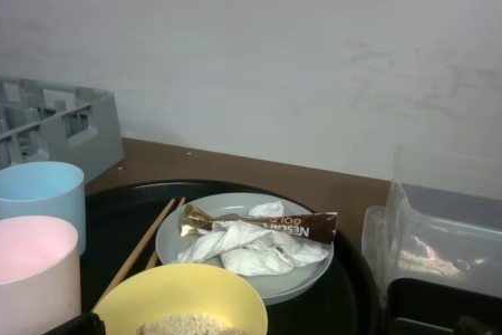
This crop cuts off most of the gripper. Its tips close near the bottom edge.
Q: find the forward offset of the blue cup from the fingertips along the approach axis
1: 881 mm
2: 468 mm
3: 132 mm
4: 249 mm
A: 4
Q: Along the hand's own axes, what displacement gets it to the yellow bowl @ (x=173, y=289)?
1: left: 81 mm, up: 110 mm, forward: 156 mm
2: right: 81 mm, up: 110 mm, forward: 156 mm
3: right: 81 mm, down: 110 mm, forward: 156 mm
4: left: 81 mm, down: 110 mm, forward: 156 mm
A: 4
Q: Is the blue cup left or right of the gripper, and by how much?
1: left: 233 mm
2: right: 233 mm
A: 1
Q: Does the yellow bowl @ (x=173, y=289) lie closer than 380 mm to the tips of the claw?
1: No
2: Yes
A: 2
